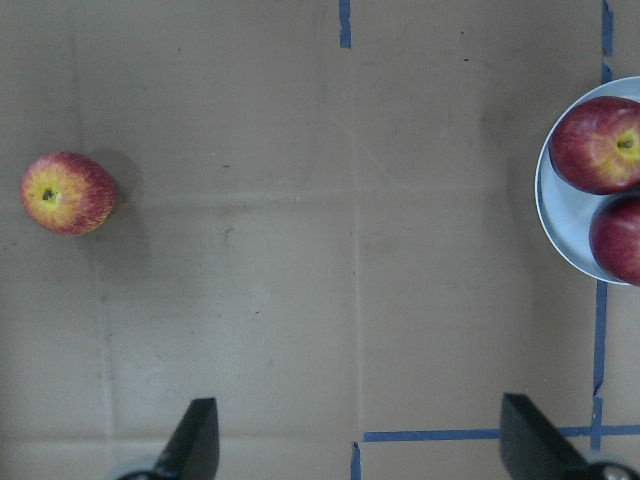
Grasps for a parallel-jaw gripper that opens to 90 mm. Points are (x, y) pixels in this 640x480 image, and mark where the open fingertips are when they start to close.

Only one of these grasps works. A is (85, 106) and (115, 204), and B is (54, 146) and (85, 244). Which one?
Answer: B

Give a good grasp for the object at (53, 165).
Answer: [[73, 141], [76, 245]]

